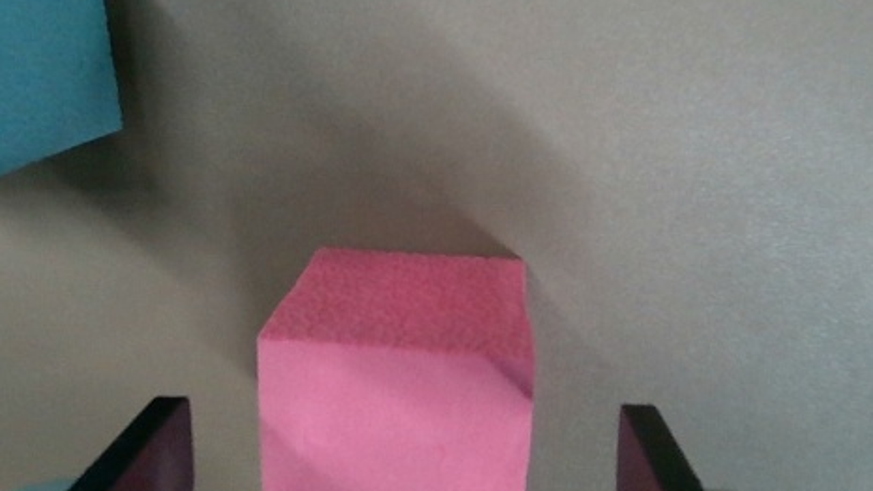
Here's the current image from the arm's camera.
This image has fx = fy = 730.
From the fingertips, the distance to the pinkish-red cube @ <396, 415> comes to 0.013 metres.
